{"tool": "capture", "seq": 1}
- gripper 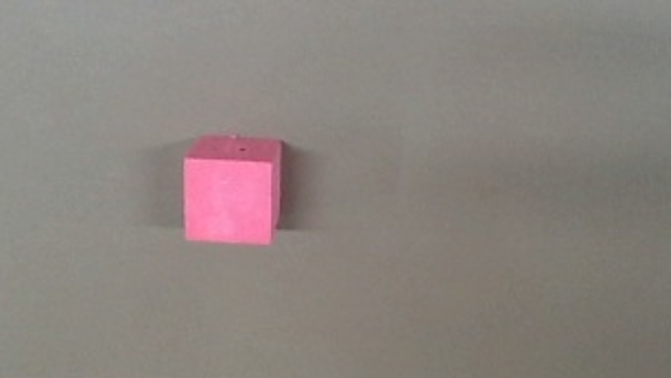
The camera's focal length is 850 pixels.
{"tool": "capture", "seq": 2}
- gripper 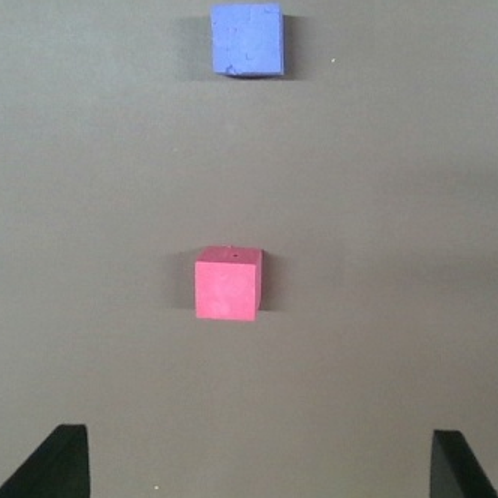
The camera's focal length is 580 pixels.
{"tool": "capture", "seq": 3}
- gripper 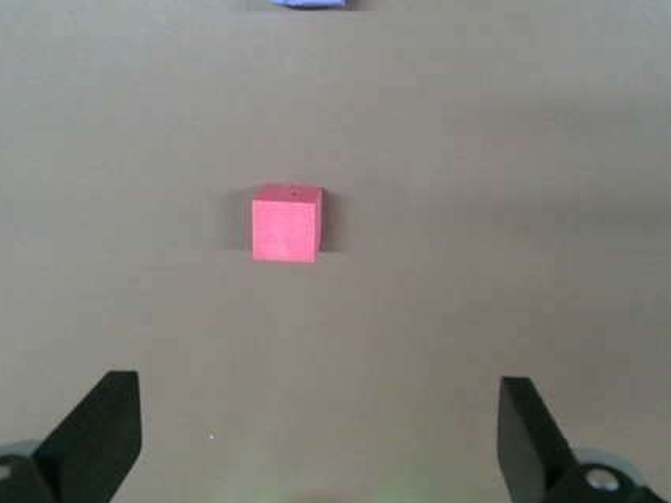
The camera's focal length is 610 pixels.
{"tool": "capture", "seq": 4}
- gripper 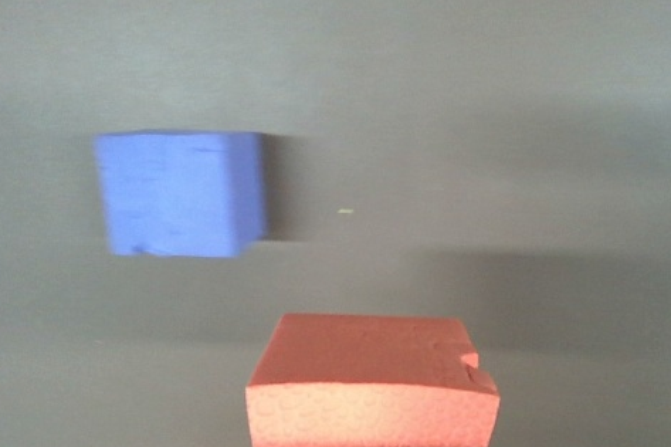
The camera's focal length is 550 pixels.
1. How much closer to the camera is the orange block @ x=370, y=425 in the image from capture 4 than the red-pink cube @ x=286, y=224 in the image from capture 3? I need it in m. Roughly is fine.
0.44
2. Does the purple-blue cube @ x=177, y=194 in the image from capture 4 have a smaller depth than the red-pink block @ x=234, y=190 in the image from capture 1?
yes
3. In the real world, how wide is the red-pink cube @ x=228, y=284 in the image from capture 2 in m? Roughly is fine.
0.07
